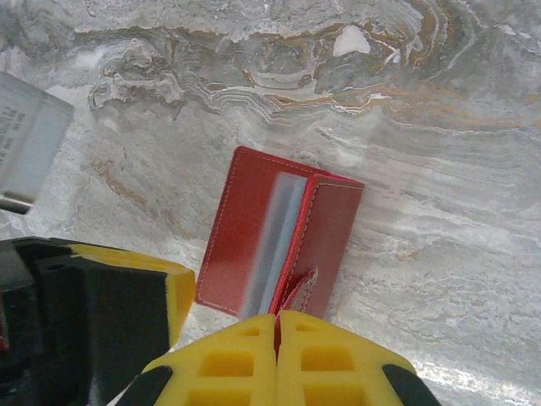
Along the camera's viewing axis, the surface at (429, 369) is 0.18 meters out.
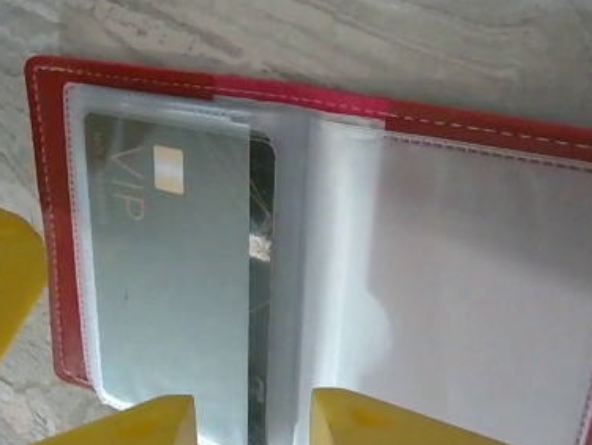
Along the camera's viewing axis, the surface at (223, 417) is 0.17 meters out.
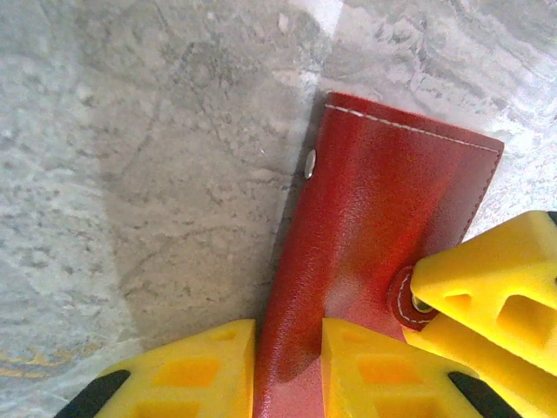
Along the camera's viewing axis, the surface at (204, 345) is 0.07 meters out.
